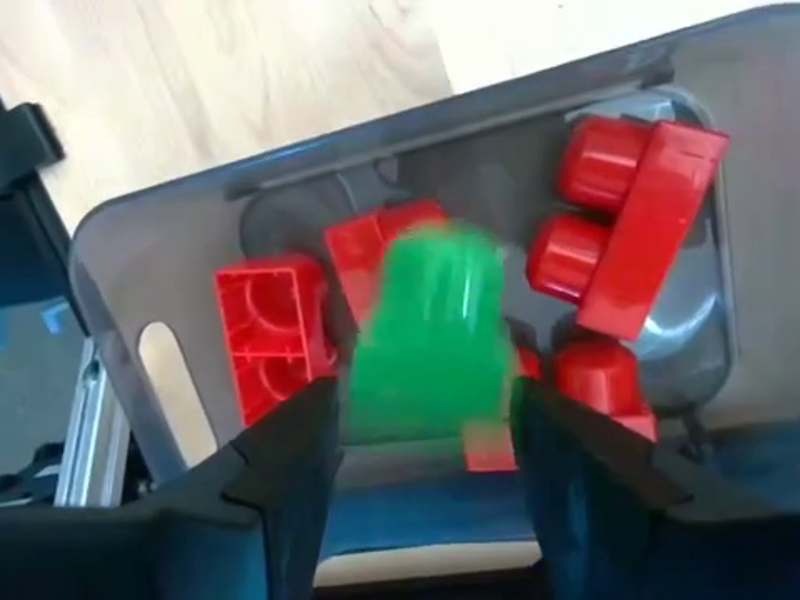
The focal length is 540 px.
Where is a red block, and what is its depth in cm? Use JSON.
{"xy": [267, 289], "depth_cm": 20.2}
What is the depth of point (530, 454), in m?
0.094
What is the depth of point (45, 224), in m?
0.258
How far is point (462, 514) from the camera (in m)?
0.234
